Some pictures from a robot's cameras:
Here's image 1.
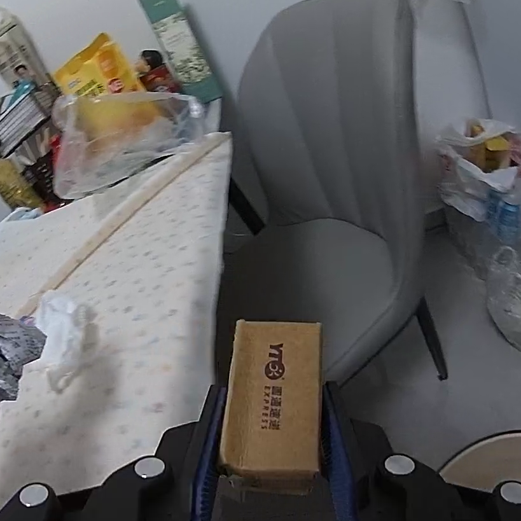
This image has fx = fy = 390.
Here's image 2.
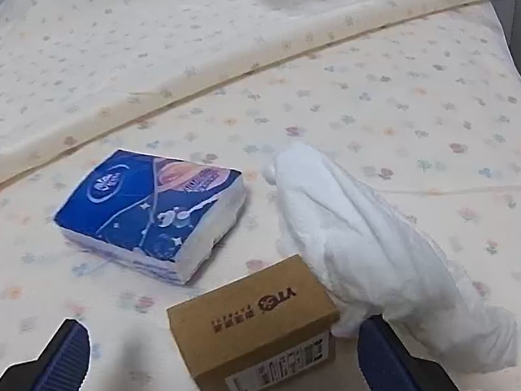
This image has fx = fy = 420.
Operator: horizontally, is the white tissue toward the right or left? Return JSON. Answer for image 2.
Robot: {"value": "right"}
